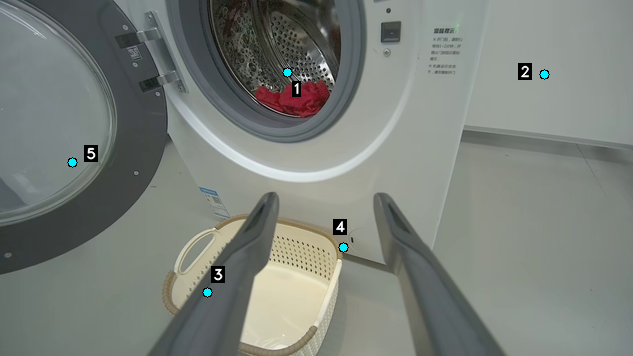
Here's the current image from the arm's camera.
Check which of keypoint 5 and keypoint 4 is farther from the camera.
Keypoint 4.
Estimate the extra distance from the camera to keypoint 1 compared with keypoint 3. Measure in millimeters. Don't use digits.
Six hundred forty-three millimetres.
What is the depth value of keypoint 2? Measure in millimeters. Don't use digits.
Six hundred forty-two millimetres.
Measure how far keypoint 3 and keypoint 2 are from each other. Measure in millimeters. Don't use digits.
Nine hundred fifty-three millimetres.
